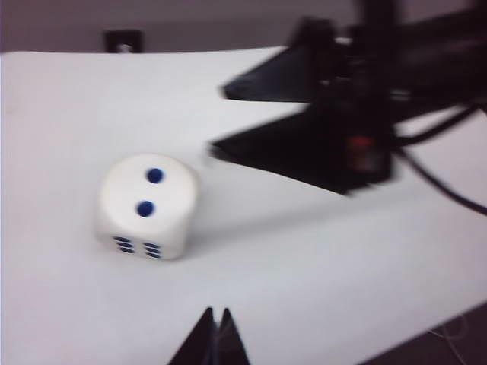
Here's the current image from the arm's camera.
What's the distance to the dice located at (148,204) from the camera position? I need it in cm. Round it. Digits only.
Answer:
30
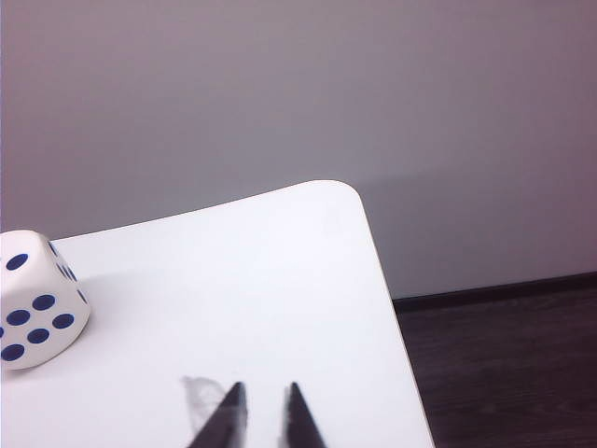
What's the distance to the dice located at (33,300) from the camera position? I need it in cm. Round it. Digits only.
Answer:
32
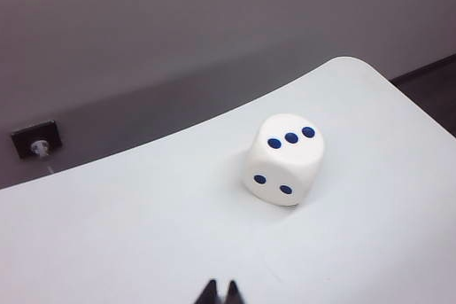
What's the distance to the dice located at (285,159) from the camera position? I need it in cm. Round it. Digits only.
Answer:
44
